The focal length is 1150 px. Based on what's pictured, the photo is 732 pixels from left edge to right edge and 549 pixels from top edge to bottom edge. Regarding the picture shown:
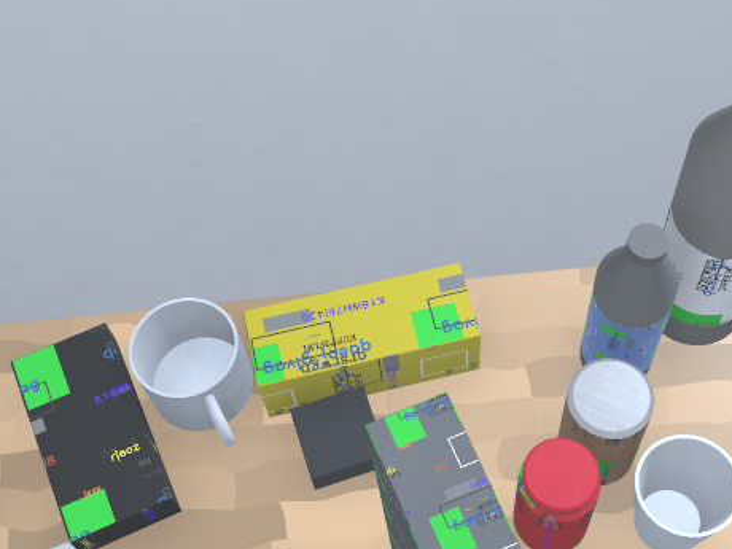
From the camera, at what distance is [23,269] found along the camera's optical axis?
169.4 cm

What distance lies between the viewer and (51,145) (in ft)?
4.71

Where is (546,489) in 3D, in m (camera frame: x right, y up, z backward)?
(0.132, -0.157, -0.834)

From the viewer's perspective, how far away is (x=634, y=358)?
3.094 ft

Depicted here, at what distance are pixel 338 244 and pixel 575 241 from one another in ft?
1.18

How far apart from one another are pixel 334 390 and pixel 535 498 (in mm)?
225

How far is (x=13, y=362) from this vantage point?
1010 mm

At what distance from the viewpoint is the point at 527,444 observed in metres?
0.98

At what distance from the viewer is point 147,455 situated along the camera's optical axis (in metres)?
0.96

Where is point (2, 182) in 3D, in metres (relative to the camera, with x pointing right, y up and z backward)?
(-0.465, 0.118, -1.496)

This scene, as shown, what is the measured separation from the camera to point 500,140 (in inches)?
58.63

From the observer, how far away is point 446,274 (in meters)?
0.98

